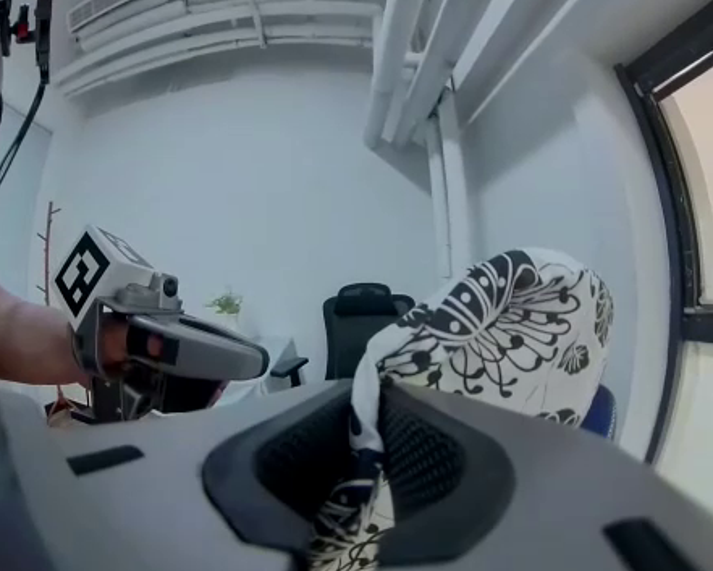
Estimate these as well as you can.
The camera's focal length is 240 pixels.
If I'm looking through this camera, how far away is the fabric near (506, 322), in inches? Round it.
It's about 5 in away.

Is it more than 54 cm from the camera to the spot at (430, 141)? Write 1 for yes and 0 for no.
1

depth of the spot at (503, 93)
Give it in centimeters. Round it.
It's about 79 cm away.

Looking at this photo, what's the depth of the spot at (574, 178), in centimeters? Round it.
The depth is 56 cm.

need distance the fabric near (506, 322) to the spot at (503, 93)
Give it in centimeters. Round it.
Somewhere around 123 cm.

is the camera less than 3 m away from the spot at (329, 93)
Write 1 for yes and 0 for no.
1

